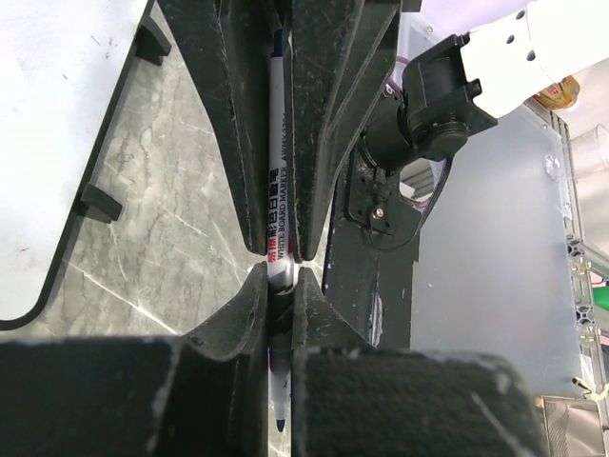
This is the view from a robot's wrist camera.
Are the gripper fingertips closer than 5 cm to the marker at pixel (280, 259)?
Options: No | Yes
Yes

